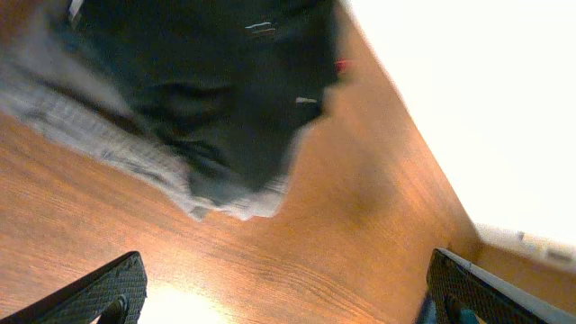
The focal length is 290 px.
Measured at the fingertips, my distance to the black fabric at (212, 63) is sixteen centimetres.
